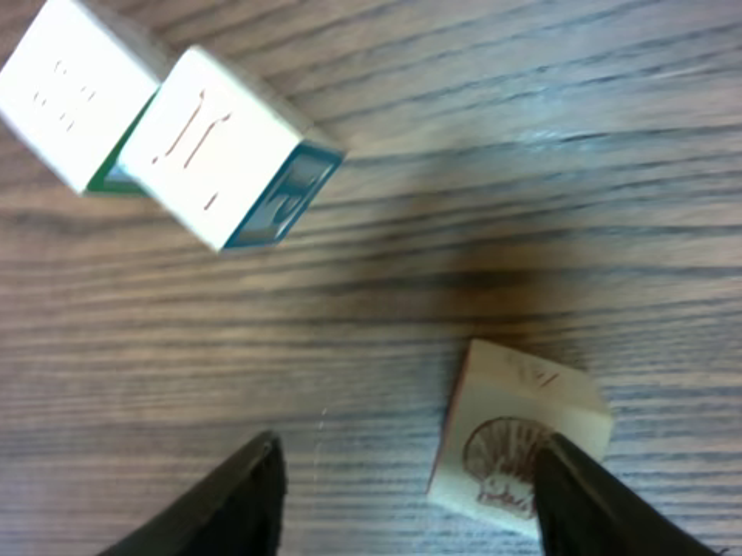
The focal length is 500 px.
the whitish block at (84, 70) approach depth from the jaw tips (centimeters) = 4.1
lateral and vertical fingertip move to the whitish block at (84, 70) (centimeters) = 6.8 to the left, 6.7 up
